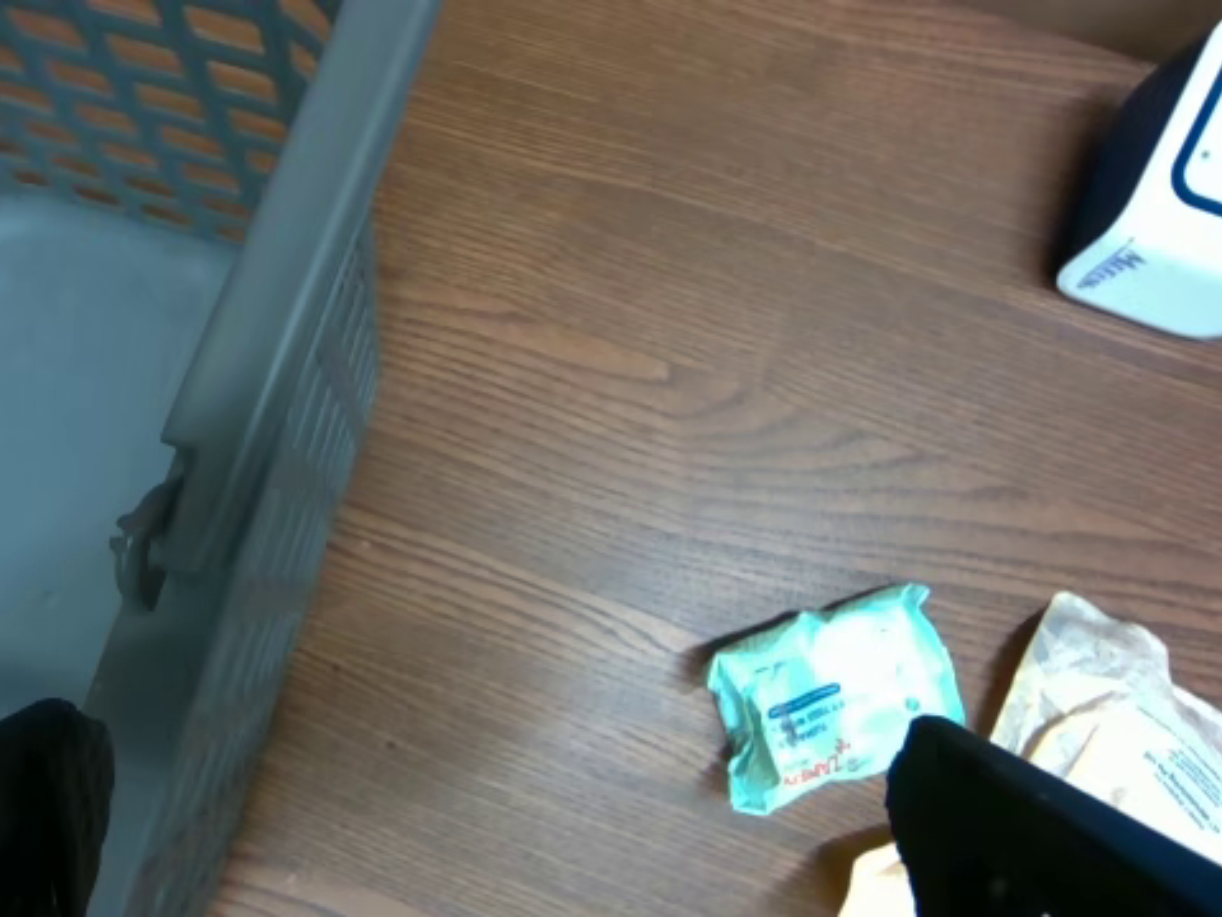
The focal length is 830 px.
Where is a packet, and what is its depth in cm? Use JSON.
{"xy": [826, 683], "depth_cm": 36.6}
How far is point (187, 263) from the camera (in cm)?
40.4
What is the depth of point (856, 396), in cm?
41.4
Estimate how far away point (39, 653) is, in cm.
37.0
